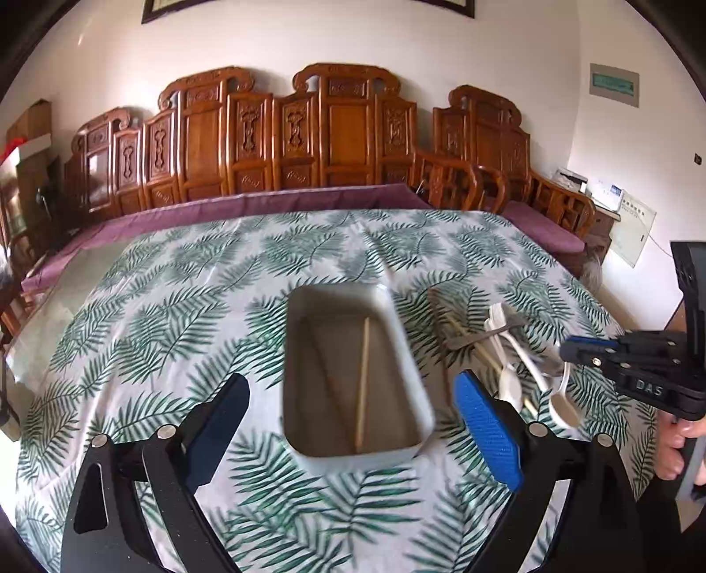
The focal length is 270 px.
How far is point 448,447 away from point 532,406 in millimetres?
124

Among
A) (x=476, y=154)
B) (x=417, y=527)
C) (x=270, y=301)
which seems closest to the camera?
(x=417, y=527)

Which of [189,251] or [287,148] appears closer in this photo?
[189,251]

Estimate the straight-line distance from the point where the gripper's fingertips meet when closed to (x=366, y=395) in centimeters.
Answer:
15.7

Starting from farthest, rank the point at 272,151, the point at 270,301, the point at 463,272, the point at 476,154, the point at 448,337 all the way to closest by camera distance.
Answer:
the point at 476,154 > the point at 272,151 > the point at 463,272 > the point at 270,301 > the point at 448,337

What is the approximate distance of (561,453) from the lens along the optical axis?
2.10 inches

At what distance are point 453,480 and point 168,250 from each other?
0.65 m

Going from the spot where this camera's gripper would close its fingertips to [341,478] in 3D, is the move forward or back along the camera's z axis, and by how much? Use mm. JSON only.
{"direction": "forward", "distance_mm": 72}

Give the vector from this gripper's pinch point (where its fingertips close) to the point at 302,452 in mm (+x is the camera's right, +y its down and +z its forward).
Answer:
(-45, 104, 86)

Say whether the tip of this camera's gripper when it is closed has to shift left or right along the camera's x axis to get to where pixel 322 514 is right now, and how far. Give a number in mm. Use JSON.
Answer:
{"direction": "left", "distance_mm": 25}

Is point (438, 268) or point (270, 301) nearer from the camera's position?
point (270, 301)

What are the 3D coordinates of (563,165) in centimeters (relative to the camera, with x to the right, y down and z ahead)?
(157.7, -100.9, 137.7)

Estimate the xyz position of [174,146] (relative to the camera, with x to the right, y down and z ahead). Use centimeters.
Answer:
(-86.9, -75.3, 95.4)

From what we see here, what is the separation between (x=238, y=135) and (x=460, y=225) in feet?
3.47

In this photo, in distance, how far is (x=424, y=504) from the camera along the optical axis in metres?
0.18

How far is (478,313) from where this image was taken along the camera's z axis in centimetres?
38.5

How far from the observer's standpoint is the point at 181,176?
102.9 cm

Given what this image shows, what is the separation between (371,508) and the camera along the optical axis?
7.11 inches

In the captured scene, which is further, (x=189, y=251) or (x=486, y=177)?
(x=486, y=177)

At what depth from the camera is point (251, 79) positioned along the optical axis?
2.921 feet

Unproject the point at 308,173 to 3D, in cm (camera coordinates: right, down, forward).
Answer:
(-20.8, -59.2, 116.6)

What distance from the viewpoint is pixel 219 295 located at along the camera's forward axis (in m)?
0.39

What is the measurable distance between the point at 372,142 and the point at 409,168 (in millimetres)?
229

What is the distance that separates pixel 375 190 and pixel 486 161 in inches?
28.46

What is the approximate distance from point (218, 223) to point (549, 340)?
2.420 feet

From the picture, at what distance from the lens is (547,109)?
112.9 cm

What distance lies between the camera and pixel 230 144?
1.02 meters
